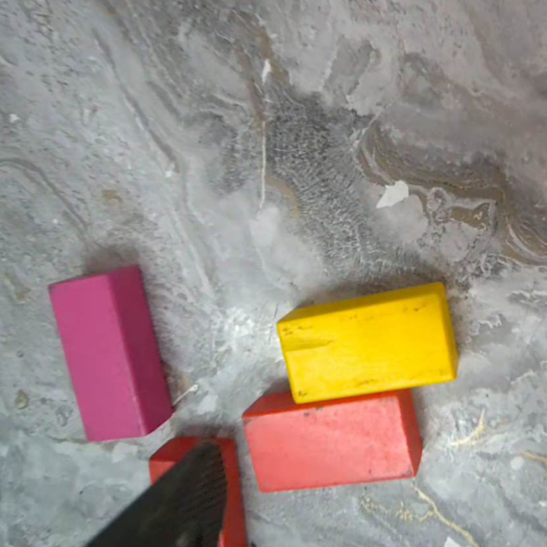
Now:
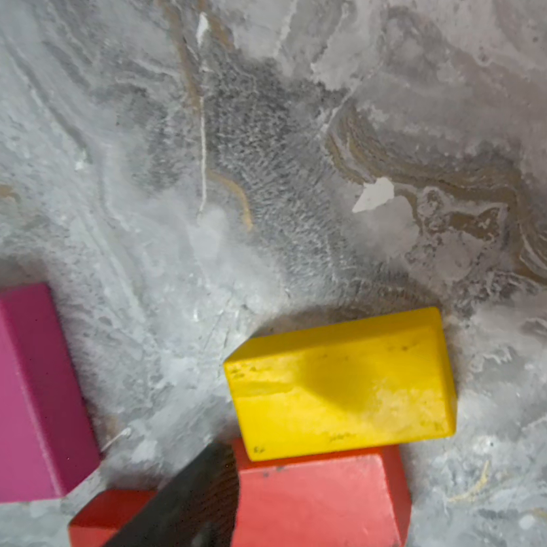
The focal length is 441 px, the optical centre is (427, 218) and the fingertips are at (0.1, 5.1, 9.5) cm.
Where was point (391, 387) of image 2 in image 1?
[406, 341]
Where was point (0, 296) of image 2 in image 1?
[108, 274]
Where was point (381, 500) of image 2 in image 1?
[397, 435]
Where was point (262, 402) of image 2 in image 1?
[306, 354]
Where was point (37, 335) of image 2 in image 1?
[131, 307]
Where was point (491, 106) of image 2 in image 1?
[482, 126]
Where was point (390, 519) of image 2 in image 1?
[404, 452]
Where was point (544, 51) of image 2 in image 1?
[521, 84]
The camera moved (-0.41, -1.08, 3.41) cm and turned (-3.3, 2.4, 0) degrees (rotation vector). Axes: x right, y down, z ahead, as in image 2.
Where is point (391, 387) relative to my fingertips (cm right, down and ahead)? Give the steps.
Match in image 1: (406, 341)
Lens distortion: small
With the camera's turn undone = (406, 341) rotated by (3.3, -2.4, 0) degrees = (388, 314)
Disparity in y = 314 - 387 = -73 px
Pixels from centre = 314 - 218 = 96 px
Depth = (focal length × move down - pixels from centre × move ahead) / disparity = (441 × (-1.08) - 96 × 3.41) / (-73) = (-476.28 - 327.36) / (-73) = -803.64 / (-73) = 11.0 cm
Right of the camera ≈ -0.9 cm
Down from the camera ≈ 3.9 cm
Offset = (right, down, depth) - fingertips = (-0.9, 3.9, 11.0) - (0.1, 5.1, 9.5) = (-1.0, -1.2, 1.5) cm
Would closing now pinch that exact spot? no
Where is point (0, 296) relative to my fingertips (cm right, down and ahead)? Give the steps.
Match in image 1: (108, 274)
Lens distortion: small
With the camera's turn undone = (108, 274) rotated by (3.3, -2.4, 0) degrees = (81, 250)
Disparity in x = 81 - 0 = 81 px
Pixels from centre = 81 - 427 = -346 px
Depth = (focal length × move right - pixels from centre × move ahead) / disparity = (441 × (-0.41) - (-346) × 3.41) / 81 = (-180.81 - (-1179.86)) / 81 = 999.05 / 81 = 12.3 cm
Right of the camera ≈ -11.9 cm
Down from the camera ≈ 2.0 cm
Offset = (right, down, depth) - fingertips = (-11.9, 2.0, 12.3) - (0.1, 5.1, 9.5) = (-12.0, -3.1, 2.8) cm
Would closing now pinch that exact spot? no
